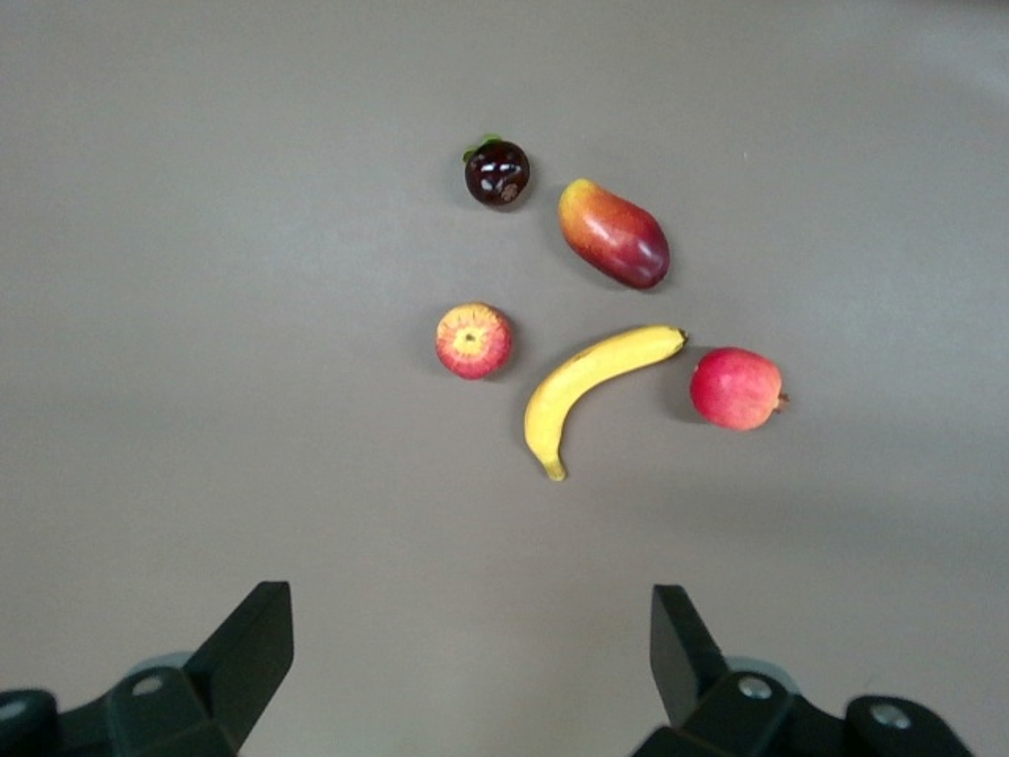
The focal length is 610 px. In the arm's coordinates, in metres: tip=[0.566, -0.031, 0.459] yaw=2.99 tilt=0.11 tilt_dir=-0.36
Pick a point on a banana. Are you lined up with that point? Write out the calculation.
Banana: at (607, 371)
Going straight down, the gripper lands at: (546, 420)
Gap right in the image ~ 0.059 m
Gap up in the image ~ 0.046 m
Image right, in the arm's axes = (cos(yaw), sin(yaw)) = (cos(2.99), sin(2.99)) = (-0.989, 0.151)
Image up, in the arm's axes = (-sin(yaw), cos(yaw)) = (-0.151, -0.989)
Move = gap right * image right + gap up * image up = 0.059 * (-0.989, 0.151) + 0.046 * (-0.151, -0.989) = (-0.065, -0.037) m
New position = tip + move = (0.566, -0.031) + (-0.065, -0.037) = (0.501, -0.068) m
Length of the move = sqrt((-0.065)**2 + (-0.037)**2) = 0.075 m
Lined up (within 0.02 m)? 0.075 >= 0.02, so no
